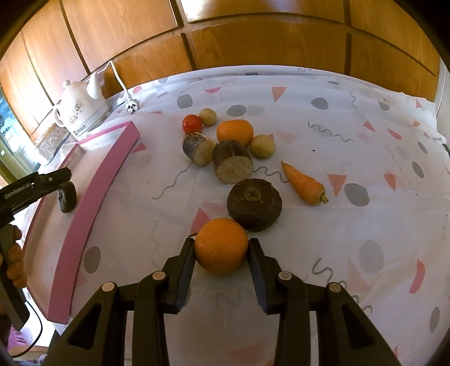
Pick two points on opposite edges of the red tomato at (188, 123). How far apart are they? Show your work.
Actual size ≈ 2.6 cm
Edge pixels: (181, 125), (201, 122)
Apparent size = √((201 − 181)² + (125 − 122)²) = 20 px
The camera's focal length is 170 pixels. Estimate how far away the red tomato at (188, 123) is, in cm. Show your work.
Distance from the camera = focal length × actual size ÷ apparent size = 170 × 2.6 ÷ 20 = 22.1 cm
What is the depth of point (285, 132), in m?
0.20
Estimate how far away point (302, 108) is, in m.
0.22
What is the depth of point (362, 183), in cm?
13.5
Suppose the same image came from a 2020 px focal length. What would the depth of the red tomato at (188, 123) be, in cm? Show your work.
Distance from the camera = focal length × actual size ÷ apparent size = 2020 × 2.6 ÷ 20 = 262.6 cm
